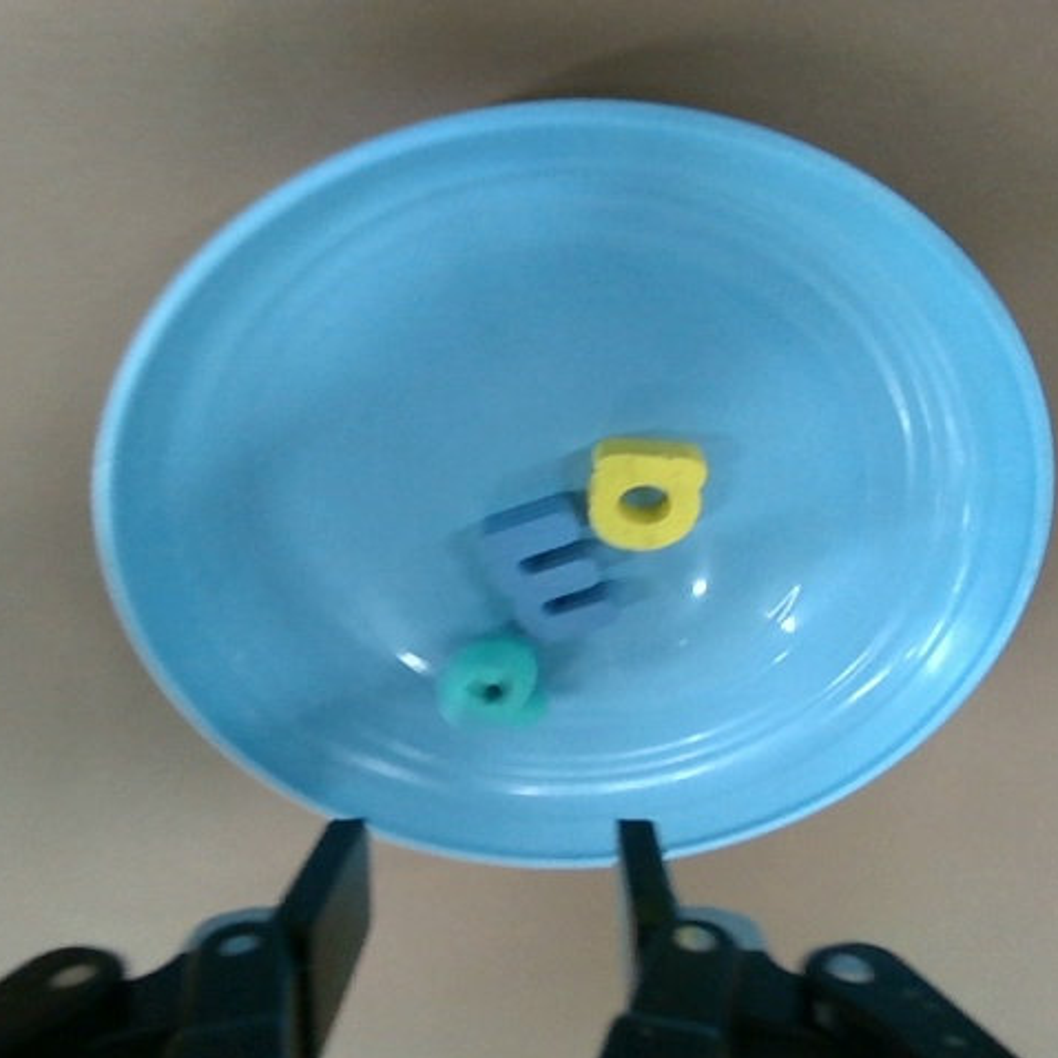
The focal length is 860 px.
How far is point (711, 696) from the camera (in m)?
0.224
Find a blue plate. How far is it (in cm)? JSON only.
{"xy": [273, 333], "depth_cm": 16.2}
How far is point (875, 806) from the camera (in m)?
0.268
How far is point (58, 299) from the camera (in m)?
0.169
